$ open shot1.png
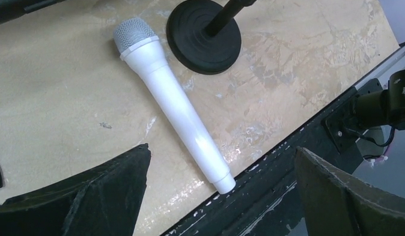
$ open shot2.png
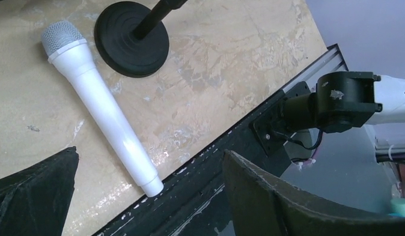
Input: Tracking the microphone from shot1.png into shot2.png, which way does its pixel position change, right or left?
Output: left
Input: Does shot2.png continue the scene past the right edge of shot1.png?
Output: yes
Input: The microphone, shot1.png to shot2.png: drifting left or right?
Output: left
